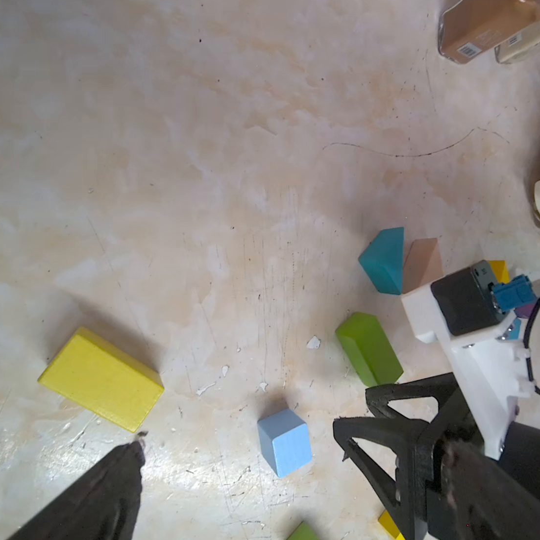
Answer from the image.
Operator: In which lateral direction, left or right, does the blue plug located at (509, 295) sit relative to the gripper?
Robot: right
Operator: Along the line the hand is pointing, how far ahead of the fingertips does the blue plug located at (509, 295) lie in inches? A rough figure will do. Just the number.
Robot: 4
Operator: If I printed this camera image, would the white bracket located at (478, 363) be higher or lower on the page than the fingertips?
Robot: higher
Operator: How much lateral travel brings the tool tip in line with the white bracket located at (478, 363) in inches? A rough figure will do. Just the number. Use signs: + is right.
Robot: 4
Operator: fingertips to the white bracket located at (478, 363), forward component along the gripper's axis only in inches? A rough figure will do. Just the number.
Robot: 3
